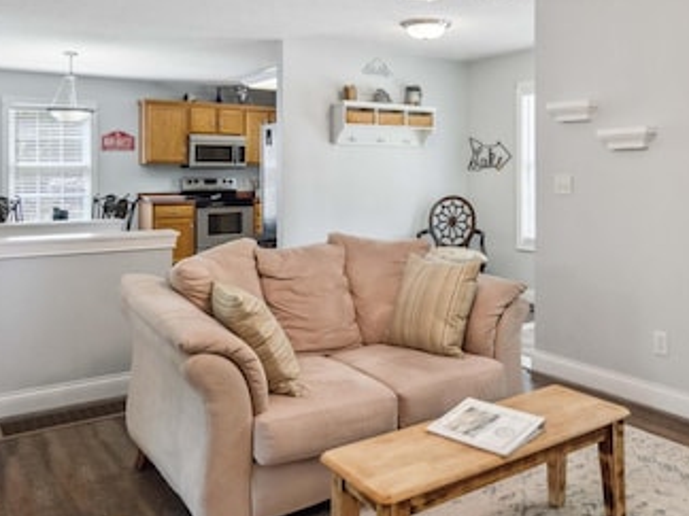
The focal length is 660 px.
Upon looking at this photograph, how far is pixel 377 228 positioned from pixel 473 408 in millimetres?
4014

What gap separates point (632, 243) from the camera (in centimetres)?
354

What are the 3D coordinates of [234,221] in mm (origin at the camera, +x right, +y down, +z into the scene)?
(-1311, -457, 8091)

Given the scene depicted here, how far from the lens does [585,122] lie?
12.3 feet

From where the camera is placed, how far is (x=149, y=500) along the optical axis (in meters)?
2.76

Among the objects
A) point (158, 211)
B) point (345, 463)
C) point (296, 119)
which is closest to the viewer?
point (345, 463)

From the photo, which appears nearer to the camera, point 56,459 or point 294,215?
point 56,459

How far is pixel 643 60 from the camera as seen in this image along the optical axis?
11.1ft

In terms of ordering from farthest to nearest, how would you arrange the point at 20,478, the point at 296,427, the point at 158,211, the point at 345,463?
the point at 158,211 → the point at 20,478 → the point at 296,427 → the point at 345,463

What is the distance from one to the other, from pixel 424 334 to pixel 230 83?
651 cm

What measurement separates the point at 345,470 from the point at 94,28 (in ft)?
15.6

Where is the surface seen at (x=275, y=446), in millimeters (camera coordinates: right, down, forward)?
(-223, 627, 2279)

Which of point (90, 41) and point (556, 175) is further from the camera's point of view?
point (90, 41)

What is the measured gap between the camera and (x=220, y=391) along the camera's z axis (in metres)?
2.22

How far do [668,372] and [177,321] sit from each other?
2.58 meters

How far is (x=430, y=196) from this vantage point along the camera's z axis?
6.53 m

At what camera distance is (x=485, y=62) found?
6.44m

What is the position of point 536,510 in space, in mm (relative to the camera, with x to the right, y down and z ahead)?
(737, 955, 2527)

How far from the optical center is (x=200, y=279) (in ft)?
8.84

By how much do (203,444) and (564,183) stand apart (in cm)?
267

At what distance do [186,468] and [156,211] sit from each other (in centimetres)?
559

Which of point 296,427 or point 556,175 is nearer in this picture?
point 296,427

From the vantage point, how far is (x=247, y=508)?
232cm
